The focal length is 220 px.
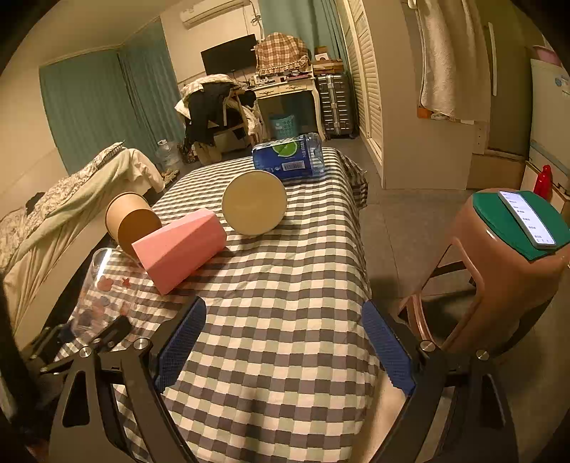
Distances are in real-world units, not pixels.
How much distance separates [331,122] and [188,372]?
7.464 feet

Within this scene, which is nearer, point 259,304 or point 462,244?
point 259,304

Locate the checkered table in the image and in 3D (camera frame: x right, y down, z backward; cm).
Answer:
(285,285), at (0.0, 3.9, -18.4)

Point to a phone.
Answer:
(527,221)

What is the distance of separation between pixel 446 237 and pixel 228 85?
67.01 inches

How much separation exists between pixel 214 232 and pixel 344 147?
1.919 m

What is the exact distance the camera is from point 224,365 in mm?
137

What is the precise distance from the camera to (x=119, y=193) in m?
1.123

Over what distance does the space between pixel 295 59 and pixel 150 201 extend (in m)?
2.017

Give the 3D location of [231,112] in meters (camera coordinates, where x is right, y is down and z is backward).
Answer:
(-0.442, -1.048, -1.568)

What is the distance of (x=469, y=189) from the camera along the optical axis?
3.375 feet

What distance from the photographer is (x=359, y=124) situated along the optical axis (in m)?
2.014

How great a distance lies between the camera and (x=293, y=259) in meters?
0.206

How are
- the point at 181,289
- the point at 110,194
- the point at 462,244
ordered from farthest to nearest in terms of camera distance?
the point at 110,194 → the point at 462,244 → the point at 181,289

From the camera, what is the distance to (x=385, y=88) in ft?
2.618

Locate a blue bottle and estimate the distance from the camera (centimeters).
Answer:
(289,160), 31.5 centimeters

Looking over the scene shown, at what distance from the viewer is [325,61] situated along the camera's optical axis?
1.611 metres

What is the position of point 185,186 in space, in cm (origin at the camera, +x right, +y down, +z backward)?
(-22.5, -12.0, -45.2)

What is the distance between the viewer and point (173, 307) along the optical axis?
0.620ft

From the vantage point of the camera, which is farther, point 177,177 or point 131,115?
point 131,115
